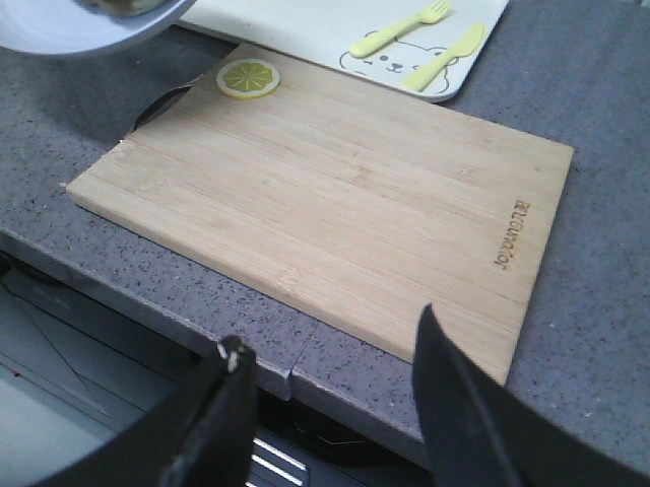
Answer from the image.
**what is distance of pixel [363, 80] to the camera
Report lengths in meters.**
0.476 m

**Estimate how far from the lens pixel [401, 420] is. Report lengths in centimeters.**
28.6 cm

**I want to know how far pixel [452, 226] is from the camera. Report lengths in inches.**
14.1 in

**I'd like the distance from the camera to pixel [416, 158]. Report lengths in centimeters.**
40.4 cm

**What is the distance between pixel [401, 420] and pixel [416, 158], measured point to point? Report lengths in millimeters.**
206 mm

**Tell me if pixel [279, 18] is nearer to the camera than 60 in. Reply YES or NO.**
YES

